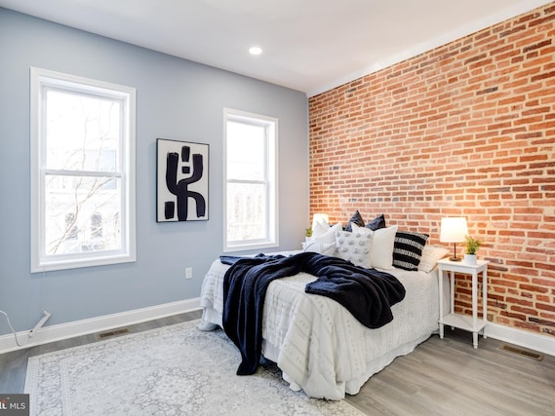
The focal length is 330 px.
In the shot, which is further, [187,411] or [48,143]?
[48,143]

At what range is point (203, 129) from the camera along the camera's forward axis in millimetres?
4041

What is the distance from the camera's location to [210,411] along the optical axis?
196 centimetres

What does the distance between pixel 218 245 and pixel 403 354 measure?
242 centimetres

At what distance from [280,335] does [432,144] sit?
8.59 feet

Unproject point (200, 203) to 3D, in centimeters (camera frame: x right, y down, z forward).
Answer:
(-93, -6, 397)

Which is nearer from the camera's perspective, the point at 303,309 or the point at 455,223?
the point at 303,309

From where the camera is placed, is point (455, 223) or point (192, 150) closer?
point (455, 223)

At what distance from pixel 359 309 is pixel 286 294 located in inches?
20.0

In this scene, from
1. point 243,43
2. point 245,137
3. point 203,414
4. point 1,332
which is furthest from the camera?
point 245,137

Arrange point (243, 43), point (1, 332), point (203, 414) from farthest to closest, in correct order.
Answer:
point (243, 43)
point (1, 332)
point (203, 414)

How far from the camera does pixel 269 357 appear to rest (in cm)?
242

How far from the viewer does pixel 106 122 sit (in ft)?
11.5

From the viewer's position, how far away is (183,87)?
3.89 meters

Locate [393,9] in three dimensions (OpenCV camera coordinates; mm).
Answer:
(1031, -1767, 2923)

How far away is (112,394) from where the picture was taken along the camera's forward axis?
2.15 m

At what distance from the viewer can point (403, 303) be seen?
2.70m

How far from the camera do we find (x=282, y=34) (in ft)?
11.0

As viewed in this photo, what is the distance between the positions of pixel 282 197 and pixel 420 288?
2.44 metres

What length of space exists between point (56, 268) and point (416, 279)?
3311 mm

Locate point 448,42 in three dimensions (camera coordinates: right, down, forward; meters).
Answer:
(1.76, -1.71, 3.39)

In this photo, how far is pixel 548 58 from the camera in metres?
2.76

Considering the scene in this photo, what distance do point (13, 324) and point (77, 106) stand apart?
2.14m
